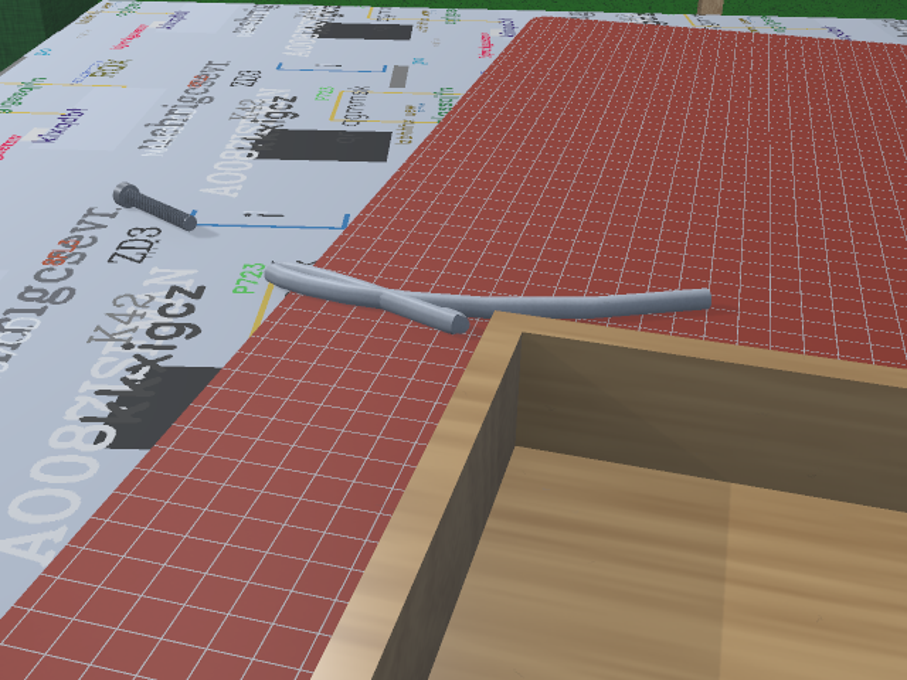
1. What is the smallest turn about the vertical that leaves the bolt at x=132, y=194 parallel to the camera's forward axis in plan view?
approx. 50°
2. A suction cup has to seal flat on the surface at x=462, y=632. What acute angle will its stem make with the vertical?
approx. 0°
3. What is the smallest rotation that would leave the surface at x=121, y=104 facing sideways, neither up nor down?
approx. 90°
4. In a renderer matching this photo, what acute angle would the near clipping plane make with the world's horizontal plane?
approx. 60°
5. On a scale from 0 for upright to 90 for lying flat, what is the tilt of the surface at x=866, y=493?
approx. 0°
